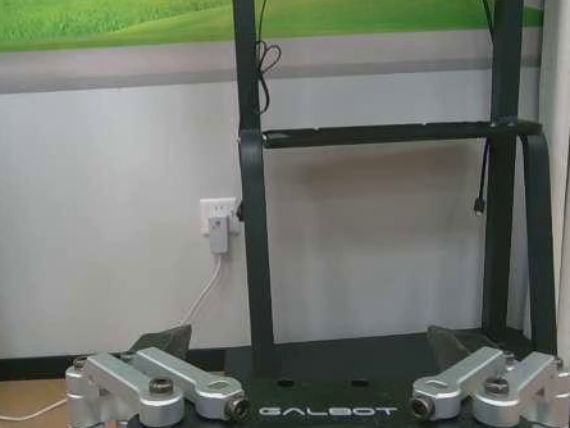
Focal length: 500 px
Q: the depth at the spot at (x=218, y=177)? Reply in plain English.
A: 44.3 inches from the camera.
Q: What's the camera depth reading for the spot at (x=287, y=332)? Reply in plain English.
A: Close to 47.5 inches.
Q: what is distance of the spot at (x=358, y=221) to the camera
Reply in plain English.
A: The spot at (x=358, y=221) sits about 45.5 inches away.
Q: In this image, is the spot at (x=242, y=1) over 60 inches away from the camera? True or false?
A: False.
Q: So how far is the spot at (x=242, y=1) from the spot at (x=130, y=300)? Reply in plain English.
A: Around 28.0 inches, point to point.
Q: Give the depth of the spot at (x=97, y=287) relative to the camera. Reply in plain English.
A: I'd estimate 46.2 inches.
